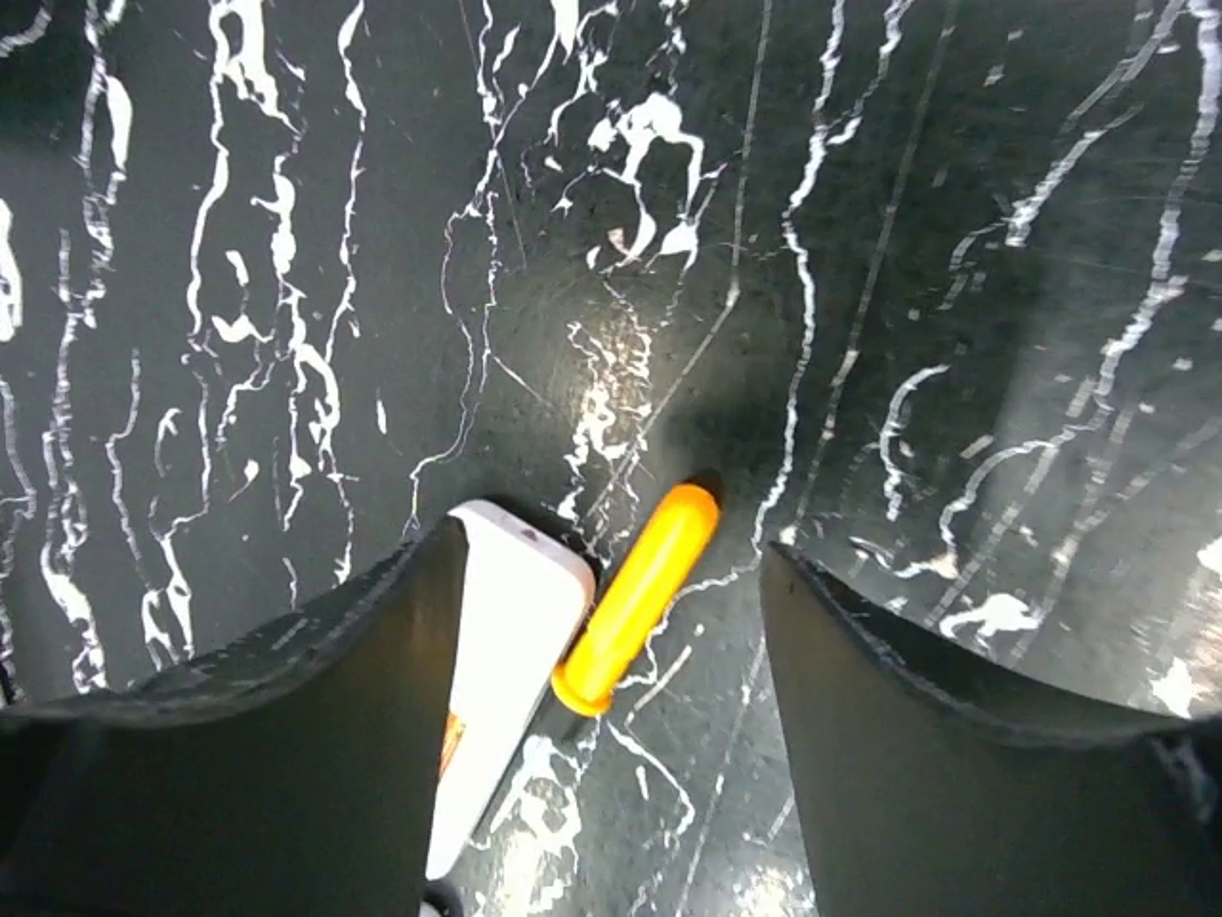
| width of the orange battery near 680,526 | 0.016 m. |
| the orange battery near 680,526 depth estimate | 0.195 m. |
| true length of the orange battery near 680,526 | 0.074 m. |
